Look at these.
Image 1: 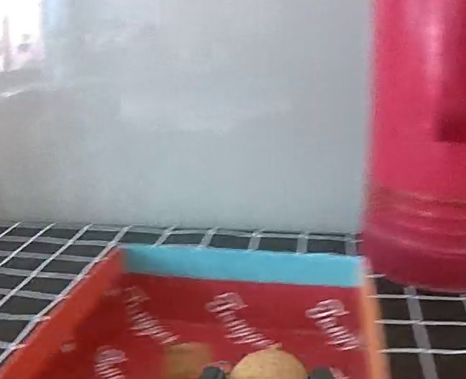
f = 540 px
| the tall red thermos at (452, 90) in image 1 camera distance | 34.3 centimeters |
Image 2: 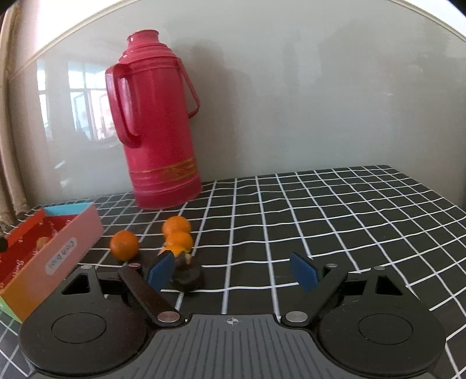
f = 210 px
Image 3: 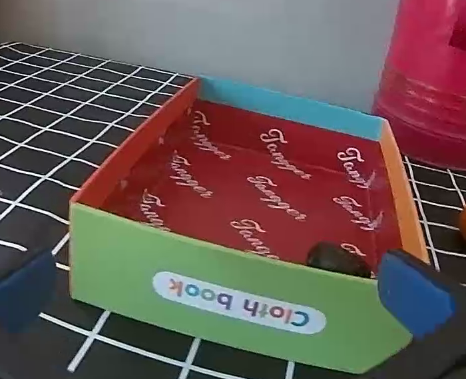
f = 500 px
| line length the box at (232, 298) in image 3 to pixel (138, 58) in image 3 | 49.2 centimeters |
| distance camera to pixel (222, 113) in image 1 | 54.2 centimeters |
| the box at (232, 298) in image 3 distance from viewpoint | 20.6 centimeters |
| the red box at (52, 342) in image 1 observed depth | 25.4 centimeters |
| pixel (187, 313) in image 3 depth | 21.6 centimeters |
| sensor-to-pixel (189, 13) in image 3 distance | 59.4 centimeters |
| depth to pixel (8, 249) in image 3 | 25.1 centimeters |
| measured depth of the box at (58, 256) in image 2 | 21.3 centimeters |
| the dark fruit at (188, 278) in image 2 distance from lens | 19.6 centimeters |
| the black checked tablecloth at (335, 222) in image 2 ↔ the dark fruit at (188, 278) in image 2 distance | 20.8 centimeters |
